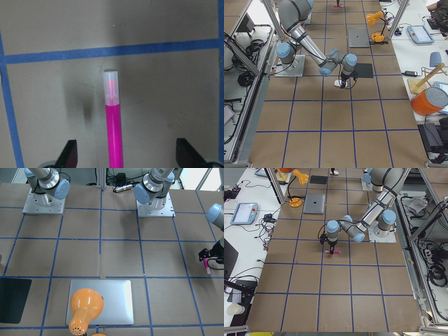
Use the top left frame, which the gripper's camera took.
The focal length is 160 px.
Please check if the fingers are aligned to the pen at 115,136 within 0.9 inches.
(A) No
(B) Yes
(B)
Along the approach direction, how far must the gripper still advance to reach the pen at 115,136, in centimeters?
1.6 centimeters.
